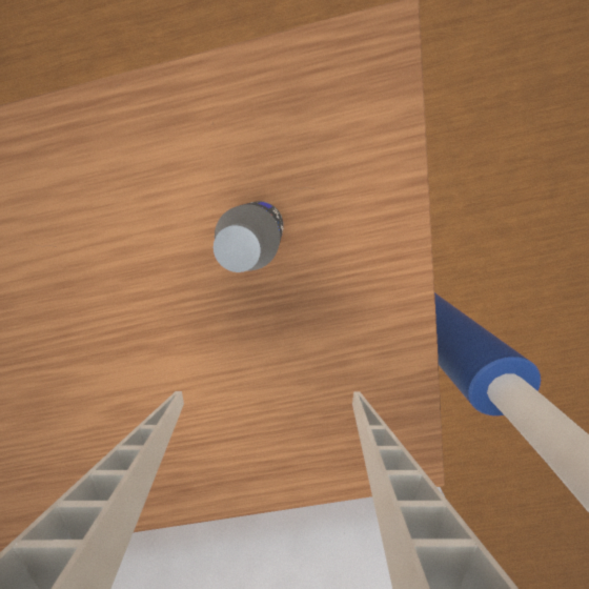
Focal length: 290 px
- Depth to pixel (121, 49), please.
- 36.8 in
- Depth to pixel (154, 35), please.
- 36.3 in
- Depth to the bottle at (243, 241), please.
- 7.2 in
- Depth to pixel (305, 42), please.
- 10.4 in
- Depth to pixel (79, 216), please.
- 12.4 in
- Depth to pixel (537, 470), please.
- 61.2 in
